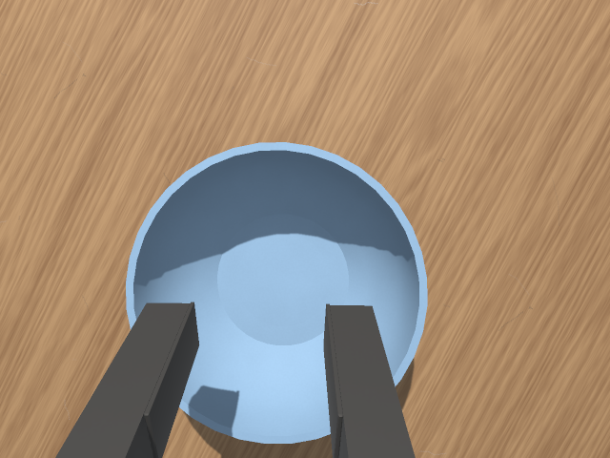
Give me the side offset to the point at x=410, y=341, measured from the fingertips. Maybe 5 centimetres right.
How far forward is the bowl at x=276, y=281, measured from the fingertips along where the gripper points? 6 centimetres or so.
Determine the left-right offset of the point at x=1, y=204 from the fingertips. It comes to 13 centimetres left.
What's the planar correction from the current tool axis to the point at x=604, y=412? Shift 16 centimetres right and 8 centimetres down.
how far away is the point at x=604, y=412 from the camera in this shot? The camera is 18 centimetres from the point at x=604, y=412.
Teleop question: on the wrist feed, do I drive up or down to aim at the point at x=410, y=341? Move down in the image.
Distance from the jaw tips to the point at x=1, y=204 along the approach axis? Around 8 centimetres to go.
